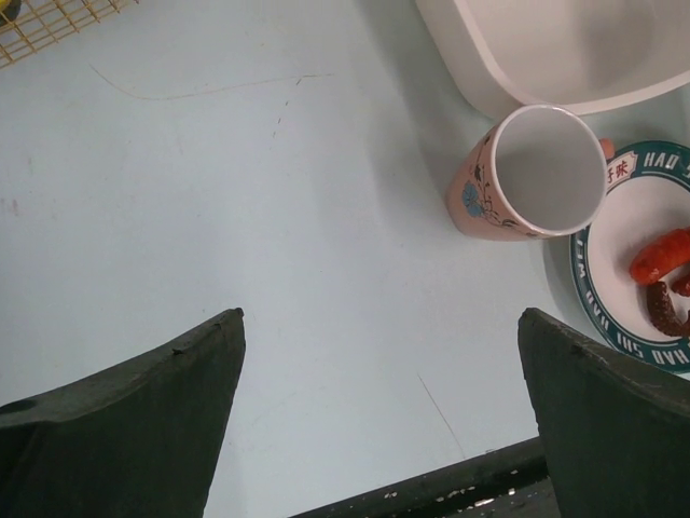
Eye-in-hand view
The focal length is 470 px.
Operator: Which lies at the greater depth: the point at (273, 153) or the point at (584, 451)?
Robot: the point at (273, 153)
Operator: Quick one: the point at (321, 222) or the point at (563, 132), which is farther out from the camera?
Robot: the point at (321, 222)
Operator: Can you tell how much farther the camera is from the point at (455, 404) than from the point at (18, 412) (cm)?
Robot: 27.9 centimeters
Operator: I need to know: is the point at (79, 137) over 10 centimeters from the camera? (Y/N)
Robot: Y
